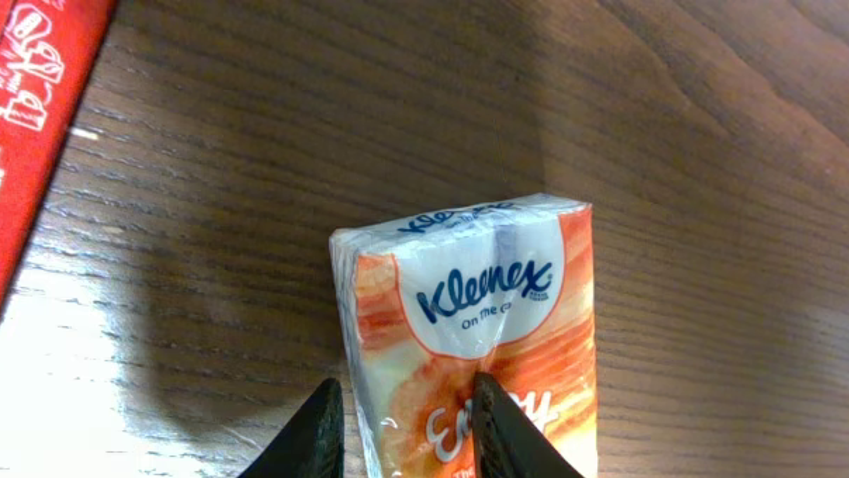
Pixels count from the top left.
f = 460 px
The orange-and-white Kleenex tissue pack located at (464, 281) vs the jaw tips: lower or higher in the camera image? Higher
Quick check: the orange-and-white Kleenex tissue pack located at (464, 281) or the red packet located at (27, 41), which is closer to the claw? The orange-and-white Kleenex tissue pack
